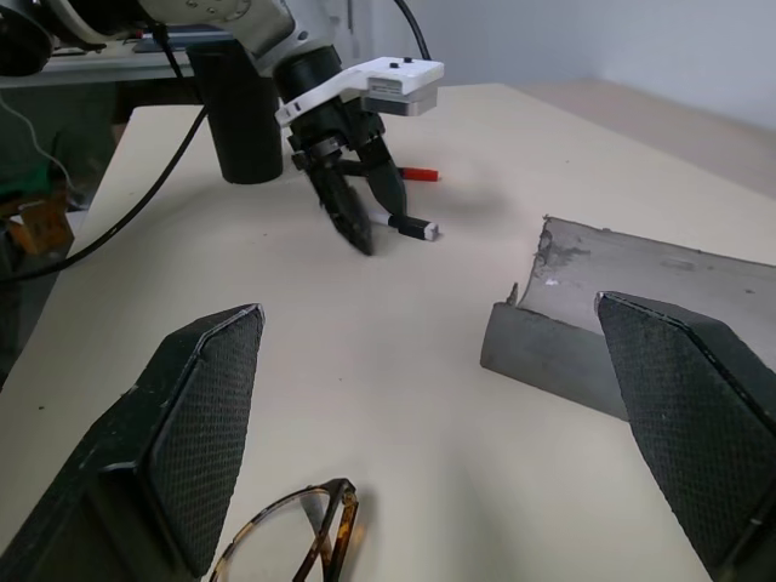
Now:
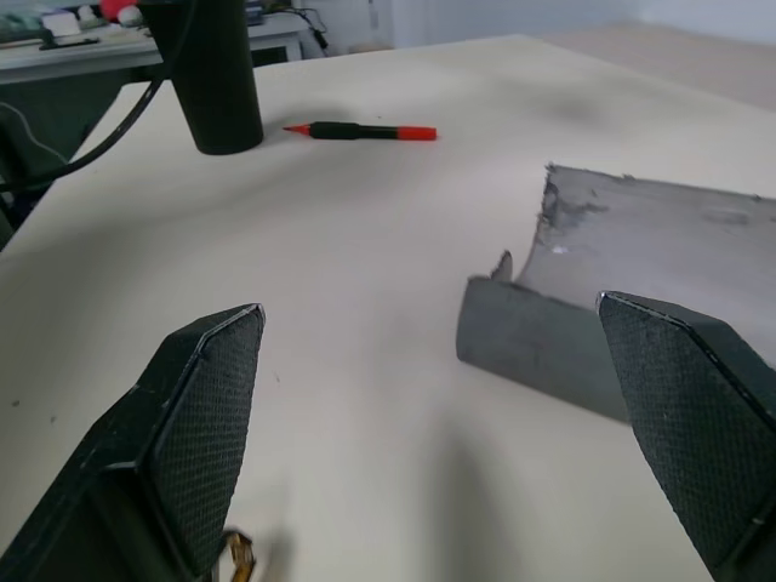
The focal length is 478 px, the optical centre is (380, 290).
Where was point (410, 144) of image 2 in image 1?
[414, 184]
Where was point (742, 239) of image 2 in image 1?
[691, 280]
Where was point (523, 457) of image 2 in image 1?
[536, 440]
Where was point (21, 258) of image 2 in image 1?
[77, 271]
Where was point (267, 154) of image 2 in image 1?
[286, 186]
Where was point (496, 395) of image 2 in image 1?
[511, 395]
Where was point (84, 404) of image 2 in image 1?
hidden
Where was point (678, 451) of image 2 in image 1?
on the gripper
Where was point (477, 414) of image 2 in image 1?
[498, 408]
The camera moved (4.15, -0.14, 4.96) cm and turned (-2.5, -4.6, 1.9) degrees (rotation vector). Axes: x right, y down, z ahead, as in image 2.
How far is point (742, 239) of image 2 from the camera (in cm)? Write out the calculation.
In image 1: (691, 280)
Lens distortion: small
Without the rotation = (691, 280) rotated by (2.5, 4.6, -1.9) degrees = (749, 246)
Shift in x = 749 - 742 = 7 px, too small to triangulate
Estimated depth: about 21.7 cm
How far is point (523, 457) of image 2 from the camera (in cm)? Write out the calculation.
In image 1: (536, 440)
Lens distortion: small
Without the rotation = (536, 440) rotated by (2.5, 4.6, -1.9) degrees = (582, 416)
Shift in x = 582 - 523 = 59 px
Pixels from centre = 582 - 380 = 202 px
Depth = (focal length * move right - pixels from centre * move ahead) / shift = (478 * 4.15 - 202 * 4.96) / 59 = (1983.7 - 1001.92) / 59 = 981.78 / 59 = 16.6 cm
